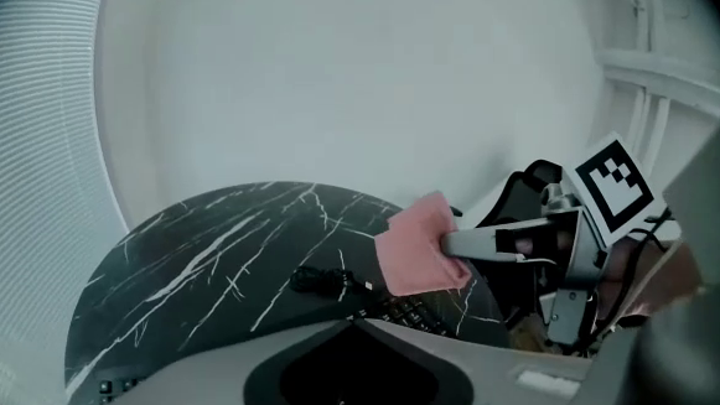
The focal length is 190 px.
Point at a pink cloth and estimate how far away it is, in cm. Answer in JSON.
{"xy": [413, 263], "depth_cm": 20.4}
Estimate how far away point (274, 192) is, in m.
0.537
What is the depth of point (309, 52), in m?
0.587
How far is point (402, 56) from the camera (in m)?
0.615
